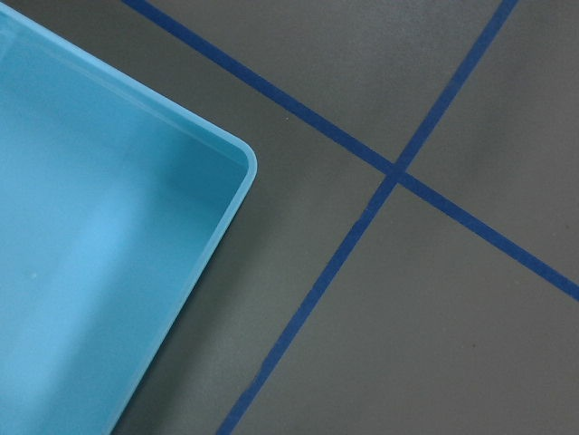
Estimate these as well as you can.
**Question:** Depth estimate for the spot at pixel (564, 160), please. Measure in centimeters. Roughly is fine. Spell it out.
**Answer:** Thirty-two centimetres

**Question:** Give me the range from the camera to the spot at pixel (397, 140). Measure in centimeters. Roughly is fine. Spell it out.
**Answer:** Thirty-two centimetres

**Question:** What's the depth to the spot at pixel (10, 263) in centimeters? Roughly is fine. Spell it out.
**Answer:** Thirty-two centimetres

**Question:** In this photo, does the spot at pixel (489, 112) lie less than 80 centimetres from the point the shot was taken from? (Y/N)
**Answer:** Y

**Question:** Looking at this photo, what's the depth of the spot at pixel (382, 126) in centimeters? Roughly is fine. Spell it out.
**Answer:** Thirty-two centimetres

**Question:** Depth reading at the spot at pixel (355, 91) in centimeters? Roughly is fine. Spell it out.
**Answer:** Thirty-two centimetres

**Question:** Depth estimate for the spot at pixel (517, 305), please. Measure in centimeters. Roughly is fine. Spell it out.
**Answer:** Thirty-three centimetres

